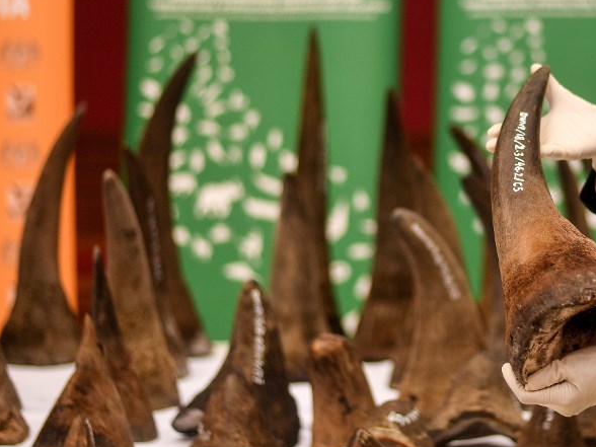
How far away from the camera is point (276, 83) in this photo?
3.69 metres

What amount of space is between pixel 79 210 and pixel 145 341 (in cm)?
190

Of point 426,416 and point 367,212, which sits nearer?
point 426,416

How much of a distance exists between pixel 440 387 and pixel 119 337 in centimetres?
70

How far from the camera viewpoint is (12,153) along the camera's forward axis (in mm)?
3504

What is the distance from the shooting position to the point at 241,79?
12.1 feet

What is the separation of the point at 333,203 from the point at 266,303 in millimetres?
1571

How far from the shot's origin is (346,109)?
12.0 feet

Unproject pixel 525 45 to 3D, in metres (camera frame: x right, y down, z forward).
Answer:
(0.75, -0.59, 3.49)

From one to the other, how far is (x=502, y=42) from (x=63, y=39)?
146 cm

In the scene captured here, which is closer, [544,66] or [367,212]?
[544,66]

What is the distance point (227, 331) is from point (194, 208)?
444 millimetres

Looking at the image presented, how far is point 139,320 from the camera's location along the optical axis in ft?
8.03

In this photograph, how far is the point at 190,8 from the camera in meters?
3.65

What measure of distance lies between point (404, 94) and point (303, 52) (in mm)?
520

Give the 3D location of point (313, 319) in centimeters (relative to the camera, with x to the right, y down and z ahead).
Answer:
(4, 24, 269)

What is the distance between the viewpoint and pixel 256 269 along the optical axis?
3686 mm

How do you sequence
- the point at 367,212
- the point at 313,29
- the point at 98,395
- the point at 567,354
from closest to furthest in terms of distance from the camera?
the point at 567,354 → the point at 98,395 → the point at 313,29 → the point at 367,212

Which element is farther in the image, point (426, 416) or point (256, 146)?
point (256, 146)

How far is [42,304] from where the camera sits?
283cm

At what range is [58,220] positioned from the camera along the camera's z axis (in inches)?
115

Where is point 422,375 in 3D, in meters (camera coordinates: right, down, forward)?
(0.27, 0.33, 2.31)

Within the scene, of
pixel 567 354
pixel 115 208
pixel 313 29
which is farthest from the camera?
pixel 313 29
